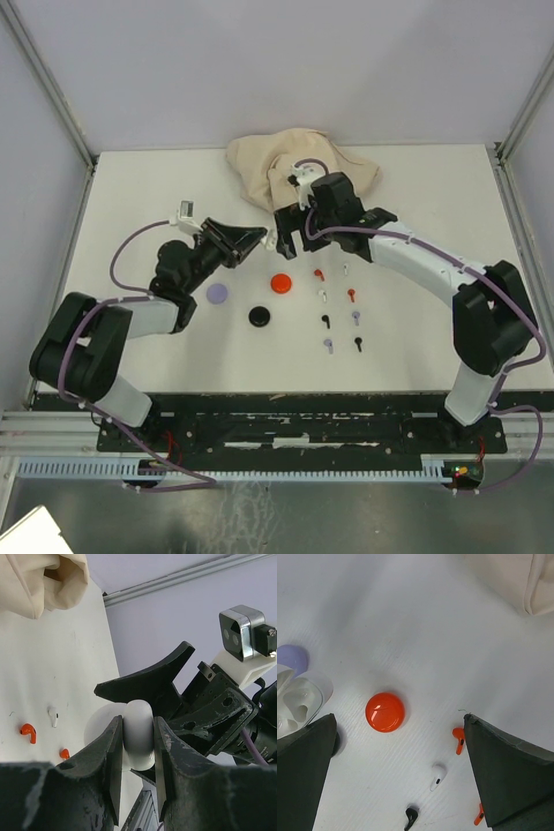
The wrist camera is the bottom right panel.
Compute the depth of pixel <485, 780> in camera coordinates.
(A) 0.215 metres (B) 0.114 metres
(B)
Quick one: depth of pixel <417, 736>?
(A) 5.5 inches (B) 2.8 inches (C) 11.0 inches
(C)
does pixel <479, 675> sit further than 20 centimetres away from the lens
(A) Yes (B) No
(A)
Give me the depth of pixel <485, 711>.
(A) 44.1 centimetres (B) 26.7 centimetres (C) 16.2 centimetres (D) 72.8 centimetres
(B)
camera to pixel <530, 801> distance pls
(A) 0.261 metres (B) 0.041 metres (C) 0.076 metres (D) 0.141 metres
(C)
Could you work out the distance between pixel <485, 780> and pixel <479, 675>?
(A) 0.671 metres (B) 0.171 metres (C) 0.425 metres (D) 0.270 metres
(B)
